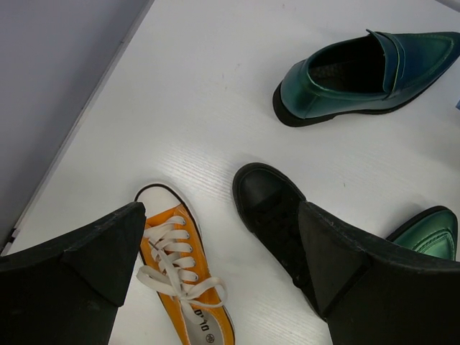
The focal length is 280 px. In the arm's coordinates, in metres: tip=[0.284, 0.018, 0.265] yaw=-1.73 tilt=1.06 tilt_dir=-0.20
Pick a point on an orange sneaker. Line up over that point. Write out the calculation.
Orange sneaker: at (175, 271)
Where the gripper would land: (214, 218)
Gap right in the picture ~ -0.044 m
Gap up in the picture ~ -0.060 m
Picture right, in the arm's axes = (cos(yaw), sin(yaw)) = (cos(-1.73), sin(-1.73)) = (-0.159, -0.987)
Picture up, in the arm's axes = (-sin(yaw), cos(yaw)) = (0.987, -0.159)
Move = gap right * picture right + gap up * picture up = -0.044 * (-0.159, -0.987) + (-0.060) * (0.987, -0.159) = (-0.052, 0.053) m
New position = tip + move = (0.284, 0.018) + (-0.052, 0.053) = (0.232, 0.071) m
Distance to move = sqrt((-0.052)**2 + 0.053**2) = 0.074 m
Lined up already (within 0.02 m)? 0.074 >= 0.02, so no
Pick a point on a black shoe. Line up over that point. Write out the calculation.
Black shoe: at (267, 198)
Where the gripper would land: (214, 218)
Gap right in the picture ~ 0.067 m
Gap up in the picture ~ 0.025 m
Picture right, in the arm's axes = (cos(yaw), sin(yaw)) = (cos(-1.73), sin(-1.73)) = (-0.159, -0.987)
Picture up, in the arm's axes = (-sin(yaw), cos(yaw)) = (0.987, -0.159)
Move = gap right * picture right + gap up * picture up = 0.067 * (-0.159, -0.987) + 0.025 * (0.987, -0.159) = (0.014, -0.070) m
New position = tip + move = (0.284, 0.018) + (0.014, -0.070) = (0.298, -0.052) m
Distance to move = sqrt(0.014**2 + (-0.070)**2) = 0.071 m
Lined up already (within 0.02 m)? 0.071 >= 0.02, so no
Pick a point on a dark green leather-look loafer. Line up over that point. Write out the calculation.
Dark green leather-look loafer: at (372, 73)
Where the gripper would land: (214, 218)
Gap right in the picture ~ 0.210 m
Gap up in the picture ~ 0.191 m
Picture right, in the arm's axes = (cos(yaw), sin(yaw)) = (cos(-1.73), sin(-1.73)) = (-0.159, -0.987)
Picture up, in the arm's axes = (-sin(yaw), cos(yaw)) = (0.987, -0.159)
Move = gap right * picture right + gap up * picture up = 0.210 * (-0.159, -0.987) + 0.191 * (0.987, -0.159) = (0.155, -0.238) m
New position = tip + move = (0.284, 0.018) + (0.155, -0.238) = (0.439, -0.220) m
Distance to move = sqrt(0.155**2 + (-0.238)**2) = 0.284 m
Lined up already (within 0.02 m)? 0.284 >= 0.02, so no
